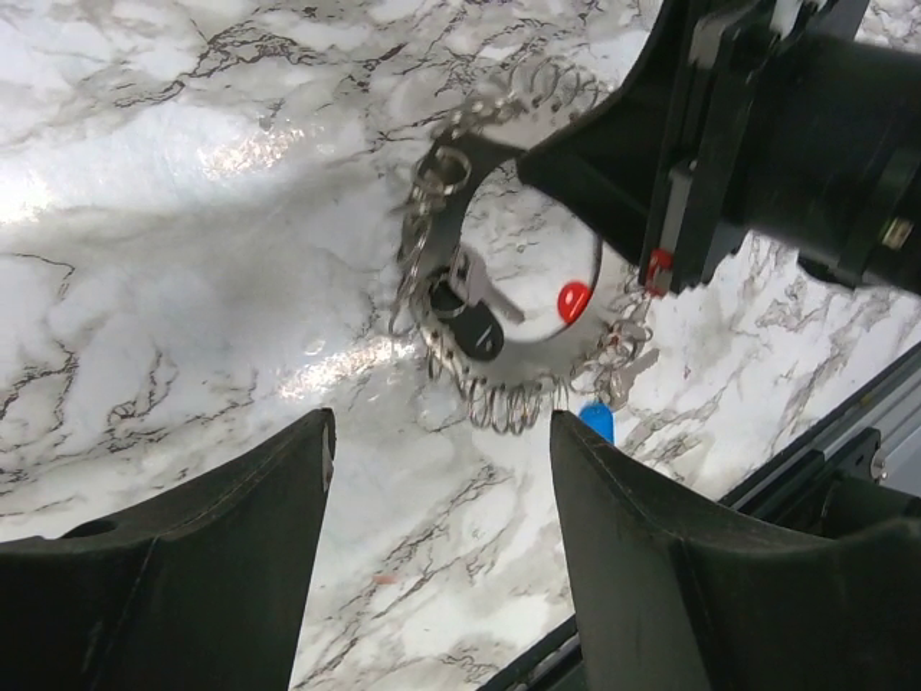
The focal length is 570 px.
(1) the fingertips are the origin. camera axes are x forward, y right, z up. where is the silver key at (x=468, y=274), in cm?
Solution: (10.0, 0.8, 5.3)
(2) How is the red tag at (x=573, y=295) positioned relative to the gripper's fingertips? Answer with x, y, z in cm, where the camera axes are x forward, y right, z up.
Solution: (13.8, 6.2, 4.8)
